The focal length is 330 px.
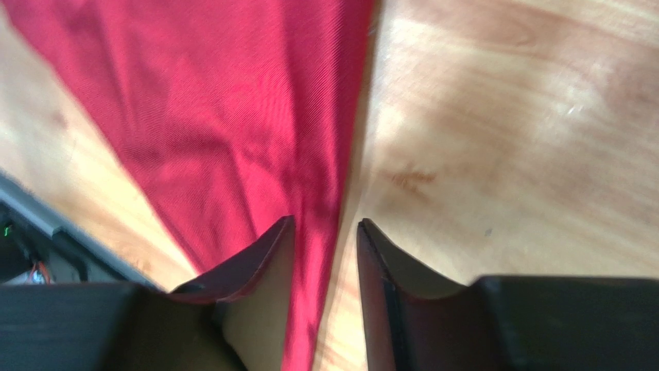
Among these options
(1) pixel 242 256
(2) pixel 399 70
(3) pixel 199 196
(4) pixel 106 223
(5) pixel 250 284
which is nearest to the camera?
(5) pixel 250 284

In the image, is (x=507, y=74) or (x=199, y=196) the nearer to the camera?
(x=507, y=74)

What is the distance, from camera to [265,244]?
0.350ft

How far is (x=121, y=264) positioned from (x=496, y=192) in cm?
32.2

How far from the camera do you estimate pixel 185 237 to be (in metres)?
0.23

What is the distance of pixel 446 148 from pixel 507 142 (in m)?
0.02

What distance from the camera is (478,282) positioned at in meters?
0.04

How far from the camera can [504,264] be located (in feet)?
0.44

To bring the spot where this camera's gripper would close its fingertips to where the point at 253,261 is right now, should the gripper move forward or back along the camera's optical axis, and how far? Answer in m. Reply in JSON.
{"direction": "back", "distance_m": 0.058}

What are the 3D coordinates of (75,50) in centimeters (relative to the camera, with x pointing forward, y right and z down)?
(20.2, -15.4, -8.2)

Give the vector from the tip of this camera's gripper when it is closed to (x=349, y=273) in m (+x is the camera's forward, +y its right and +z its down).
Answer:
(0.027, 0.014, 0.030)

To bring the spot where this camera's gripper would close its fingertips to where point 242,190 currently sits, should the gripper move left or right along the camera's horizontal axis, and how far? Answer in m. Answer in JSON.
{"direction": "left", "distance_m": 0.045}

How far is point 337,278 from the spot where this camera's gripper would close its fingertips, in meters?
0.05

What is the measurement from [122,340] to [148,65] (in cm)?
18.4

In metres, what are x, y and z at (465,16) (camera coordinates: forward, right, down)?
(0.106, 0.045, -0.054)

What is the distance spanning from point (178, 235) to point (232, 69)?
0.13 meters

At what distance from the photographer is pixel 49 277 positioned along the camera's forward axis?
37.7 centimetres

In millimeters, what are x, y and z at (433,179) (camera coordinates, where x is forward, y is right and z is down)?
(134, 43, -2)

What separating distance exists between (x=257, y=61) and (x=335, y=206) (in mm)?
75

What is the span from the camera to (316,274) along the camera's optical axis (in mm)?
181

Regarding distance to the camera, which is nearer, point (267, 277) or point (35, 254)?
point (267, 277)

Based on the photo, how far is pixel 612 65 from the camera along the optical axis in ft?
0.31

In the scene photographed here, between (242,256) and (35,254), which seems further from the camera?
(35,254)

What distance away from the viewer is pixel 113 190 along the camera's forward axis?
0.25 metres

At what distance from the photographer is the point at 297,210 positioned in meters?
0.17

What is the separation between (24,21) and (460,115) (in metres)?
0.27

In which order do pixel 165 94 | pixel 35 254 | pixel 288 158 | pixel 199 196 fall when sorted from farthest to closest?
pixel 35 254 → pixel 199 196 → pixel 165 94 → pixel 288 158
